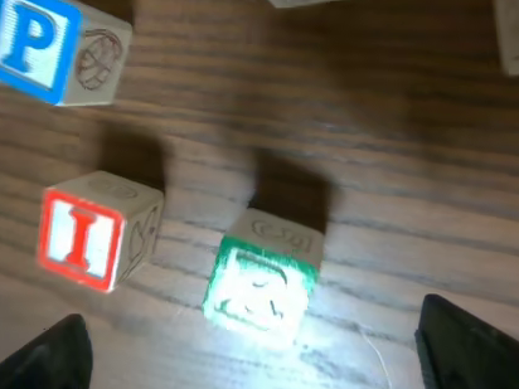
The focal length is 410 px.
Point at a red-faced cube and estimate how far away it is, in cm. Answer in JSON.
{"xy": [102, 210], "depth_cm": 12.9}
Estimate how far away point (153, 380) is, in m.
0.178
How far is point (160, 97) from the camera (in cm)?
14.8
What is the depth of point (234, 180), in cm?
14.8
